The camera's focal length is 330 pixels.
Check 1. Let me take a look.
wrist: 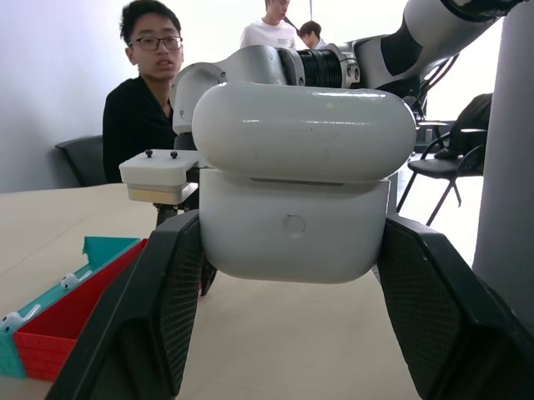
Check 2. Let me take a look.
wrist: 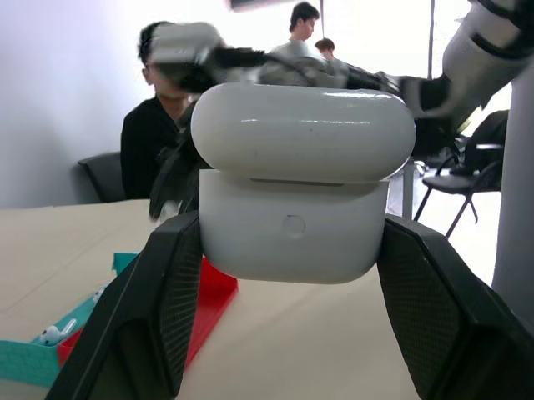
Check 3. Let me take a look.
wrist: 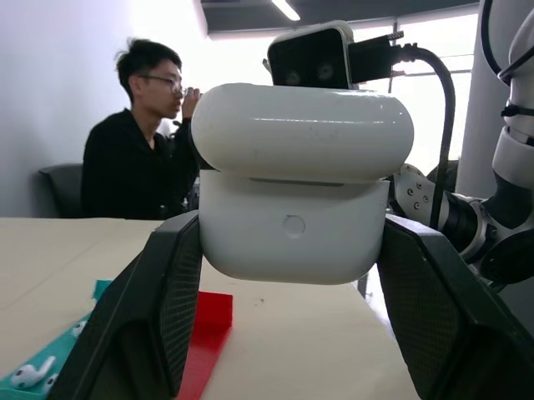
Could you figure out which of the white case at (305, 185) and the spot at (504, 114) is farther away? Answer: The spot at (504, 114), it's more distant.
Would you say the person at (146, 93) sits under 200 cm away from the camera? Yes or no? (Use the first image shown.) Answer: Yes
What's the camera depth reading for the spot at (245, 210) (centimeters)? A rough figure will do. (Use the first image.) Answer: The camera is 8 cm from the spot at (245, 210).
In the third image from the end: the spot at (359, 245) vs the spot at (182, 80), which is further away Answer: The spot at (182, 80) sits farther back.
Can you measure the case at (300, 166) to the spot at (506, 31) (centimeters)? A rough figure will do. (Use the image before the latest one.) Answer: They're about 29 cm apart.
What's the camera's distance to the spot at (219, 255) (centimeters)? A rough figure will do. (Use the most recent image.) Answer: Around 9 cm.
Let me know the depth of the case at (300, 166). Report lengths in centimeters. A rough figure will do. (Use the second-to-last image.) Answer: Close to 8 cm.
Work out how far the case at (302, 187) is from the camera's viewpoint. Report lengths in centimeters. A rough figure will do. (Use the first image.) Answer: Close to 8 cm.
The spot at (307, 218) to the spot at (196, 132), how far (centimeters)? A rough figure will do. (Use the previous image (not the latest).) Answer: They're about 3 cm apart.
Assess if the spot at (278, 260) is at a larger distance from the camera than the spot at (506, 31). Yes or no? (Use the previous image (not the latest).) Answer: No
